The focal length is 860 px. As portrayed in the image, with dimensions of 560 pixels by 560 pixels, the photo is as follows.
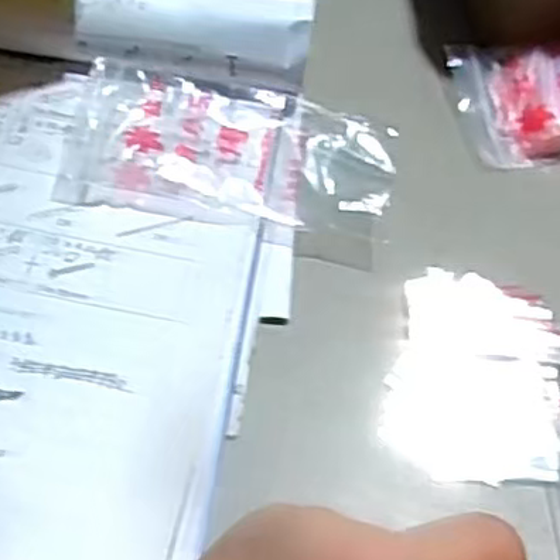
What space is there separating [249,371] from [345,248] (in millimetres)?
79

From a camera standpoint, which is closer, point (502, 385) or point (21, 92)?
point (502, 385)

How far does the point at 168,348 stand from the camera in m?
0.346

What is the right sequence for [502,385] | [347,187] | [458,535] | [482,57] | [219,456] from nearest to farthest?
[458,535] < [219,456] < [502,385] < [347,187] < [482,57]

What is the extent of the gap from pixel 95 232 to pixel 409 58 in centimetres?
20.2

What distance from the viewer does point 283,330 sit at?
0.368m

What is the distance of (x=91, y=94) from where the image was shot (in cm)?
41.3

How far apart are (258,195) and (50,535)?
0.588 ft

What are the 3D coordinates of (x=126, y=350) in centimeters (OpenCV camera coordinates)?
(-6.2, 2.8, 34.4)

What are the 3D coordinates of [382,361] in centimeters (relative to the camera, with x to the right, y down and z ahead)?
(4.3, 3.5, 36.6)

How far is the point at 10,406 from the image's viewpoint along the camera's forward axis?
0.323 metres

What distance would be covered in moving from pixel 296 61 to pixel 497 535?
0.844 feet

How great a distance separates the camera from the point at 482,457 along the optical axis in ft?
1.121

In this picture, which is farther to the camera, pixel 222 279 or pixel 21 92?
pixel 21 92

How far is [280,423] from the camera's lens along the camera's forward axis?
34.4 cm

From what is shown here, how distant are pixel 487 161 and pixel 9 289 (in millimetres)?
236

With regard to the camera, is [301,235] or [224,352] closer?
[224,352]

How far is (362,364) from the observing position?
36.5 cm

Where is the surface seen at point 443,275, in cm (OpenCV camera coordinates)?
(7.1, -0.1, 38.8)

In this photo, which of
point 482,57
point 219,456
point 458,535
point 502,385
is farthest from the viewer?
point 482,57

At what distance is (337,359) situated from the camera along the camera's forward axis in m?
0.364

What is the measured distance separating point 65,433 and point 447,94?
0.876 ft

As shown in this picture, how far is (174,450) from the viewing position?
31.9cm
